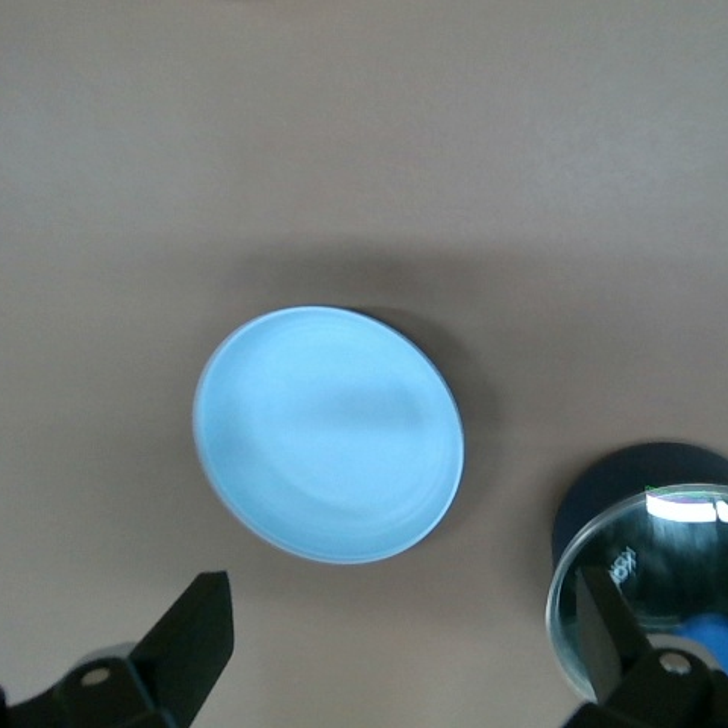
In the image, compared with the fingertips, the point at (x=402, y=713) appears lower.
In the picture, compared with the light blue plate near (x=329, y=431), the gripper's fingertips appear lower.
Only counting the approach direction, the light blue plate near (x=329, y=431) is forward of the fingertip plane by 28 centimetres.
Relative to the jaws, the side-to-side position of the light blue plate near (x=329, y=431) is 7 centimetres left.
